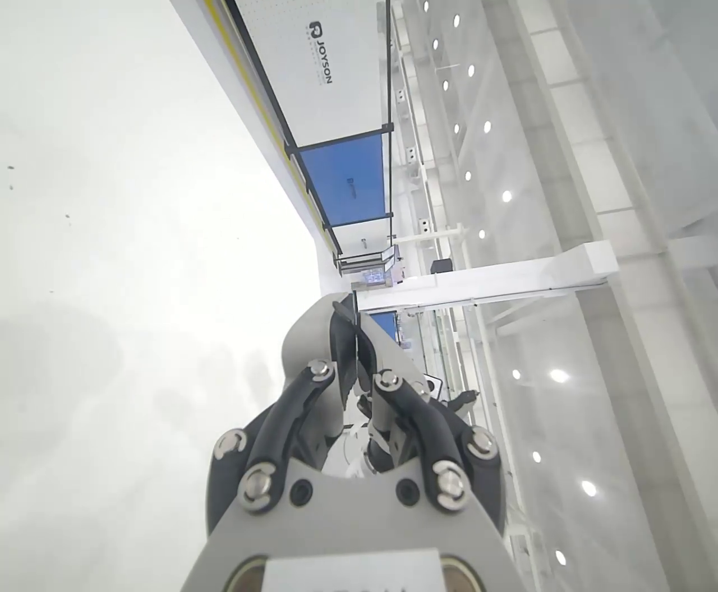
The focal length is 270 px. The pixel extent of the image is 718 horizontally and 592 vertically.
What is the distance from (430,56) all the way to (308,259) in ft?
27.715

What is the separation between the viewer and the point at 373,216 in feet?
11.159

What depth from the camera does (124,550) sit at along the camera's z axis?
15.7cm

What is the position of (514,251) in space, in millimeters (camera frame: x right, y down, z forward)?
(2876, -1099, 4572)

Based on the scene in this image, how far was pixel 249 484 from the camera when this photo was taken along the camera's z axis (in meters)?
0.061

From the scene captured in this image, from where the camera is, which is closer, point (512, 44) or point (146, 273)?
point (146, 273)

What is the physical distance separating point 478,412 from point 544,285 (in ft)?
11.100

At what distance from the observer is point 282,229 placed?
1.712 feet

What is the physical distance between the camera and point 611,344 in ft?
10.925

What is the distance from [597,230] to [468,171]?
324.0cm

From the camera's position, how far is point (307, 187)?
2.751m

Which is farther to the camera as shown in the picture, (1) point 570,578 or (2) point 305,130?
(1) point 570,578

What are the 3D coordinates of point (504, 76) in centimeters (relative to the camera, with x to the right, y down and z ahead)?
(251.9, -402.0, 422.2)

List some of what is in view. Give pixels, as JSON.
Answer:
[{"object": "zip tie", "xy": [354, 342]}]

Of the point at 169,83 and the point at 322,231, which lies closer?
the point at 169,83

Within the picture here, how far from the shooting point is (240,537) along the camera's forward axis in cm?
5.7

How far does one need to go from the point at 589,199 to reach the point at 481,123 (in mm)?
2851

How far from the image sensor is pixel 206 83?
315mm
